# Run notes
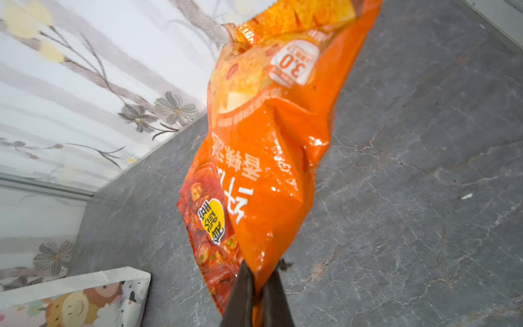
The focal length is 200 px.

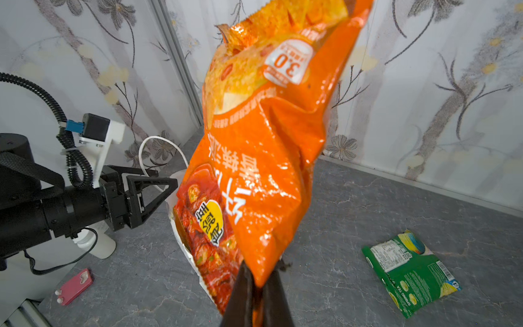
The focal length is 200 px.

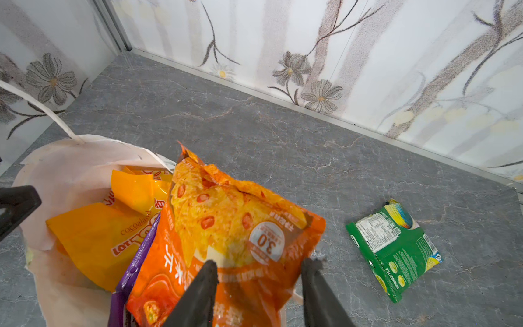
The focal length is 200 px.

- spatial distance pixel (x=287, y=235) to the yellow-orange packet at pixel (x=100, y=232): 22 centimeters
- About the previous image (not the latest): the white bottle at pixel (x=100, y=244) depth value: 55 centimeters
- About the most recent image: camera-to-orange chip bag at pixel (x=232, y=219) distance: 11 centimeters
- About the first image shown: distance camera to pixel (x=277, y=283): 8 centimeters
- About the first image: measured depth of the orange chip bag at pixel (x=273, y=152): 8 centimeters
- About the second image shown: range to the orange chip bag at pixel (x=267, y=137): 7 centimeters
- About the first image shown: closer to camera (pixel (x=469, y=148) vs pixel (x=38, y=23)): Pixel (x=469, y=148)
